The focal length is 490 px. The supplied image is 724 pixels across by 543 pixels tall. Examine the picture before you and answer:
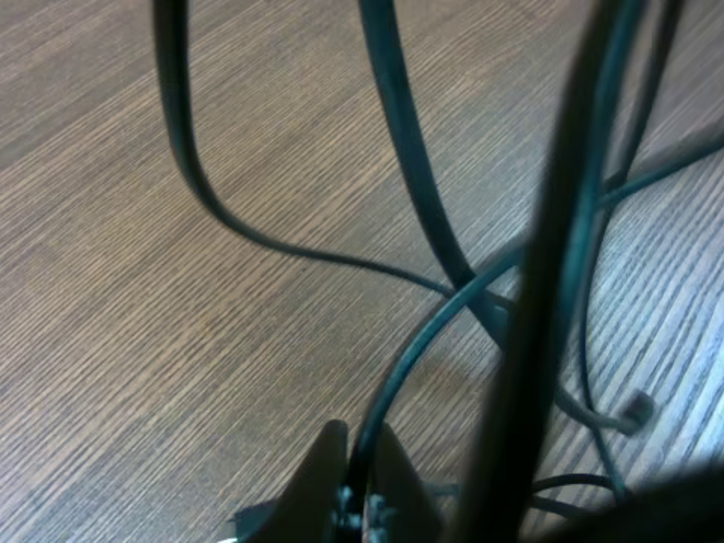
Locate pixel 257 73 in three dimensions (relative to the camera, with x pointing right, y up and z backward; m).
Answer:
(-0.062, 0.118, -0.289)

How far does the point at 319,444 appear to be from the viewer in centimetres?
8.1

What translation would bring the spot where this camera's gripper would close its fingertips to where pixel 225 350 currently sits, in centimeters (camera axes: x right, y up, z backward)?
(-6.0, -0.1, -12.3)

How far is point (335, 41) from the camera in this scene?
0.30 m

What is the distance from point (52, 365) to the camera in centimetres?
21.3

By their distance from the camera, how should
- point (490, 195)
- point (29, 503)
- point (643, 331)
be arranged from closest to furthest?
1. point (29, 503)
2. point (643, 331)
3. point (490, 195)

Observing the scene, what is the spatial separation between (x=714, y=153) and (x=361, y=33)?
0.22 metres

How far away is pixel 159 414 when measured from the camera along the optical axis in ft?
0.67

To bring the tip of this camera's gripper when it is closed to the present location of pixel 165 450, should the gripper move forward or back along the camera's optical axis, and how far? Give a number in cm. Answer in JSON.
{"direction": "forward", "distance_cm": 10.4}

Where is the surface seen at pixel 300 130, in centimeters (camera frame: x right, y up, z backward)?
(-3.4, 7.8, -27.1)

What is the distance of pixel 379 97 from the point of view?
0.28 metres

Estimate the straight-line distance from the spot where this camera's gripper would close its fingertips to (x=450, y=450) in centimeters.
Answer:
12.1

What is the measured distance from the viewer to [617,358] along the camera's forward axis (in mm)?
222

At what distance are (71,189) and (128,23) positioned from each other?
125mm

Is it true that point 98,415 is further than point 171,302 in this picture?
No

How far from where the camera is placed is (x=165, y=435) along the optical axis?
20.2 cm

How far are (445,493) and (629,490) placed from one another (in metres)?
0.08

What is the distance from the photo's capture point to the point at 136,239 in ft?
0.79

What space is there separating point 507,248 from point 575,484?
0.11 metres

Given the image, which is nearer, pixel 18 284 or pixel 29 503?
pixel 29 503

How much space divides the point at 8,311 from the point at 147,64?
0.527 ft

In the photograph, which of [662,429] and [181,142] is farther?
[181,142]

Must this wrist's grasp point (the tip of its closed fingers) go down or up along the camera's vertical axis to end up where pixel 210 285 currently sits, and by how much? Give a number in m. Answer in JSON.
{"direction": "up", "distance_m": 0.027}

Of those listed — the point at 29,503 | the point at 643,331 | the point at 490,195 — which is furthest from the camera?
the point at 490,195

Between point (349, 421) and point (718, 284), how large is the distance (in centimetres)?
19.3

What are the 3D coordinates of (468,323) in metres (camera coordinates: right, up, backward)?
(0.049, -0.024, -0.227)

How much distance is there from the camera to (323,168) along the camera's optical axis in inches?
10.29
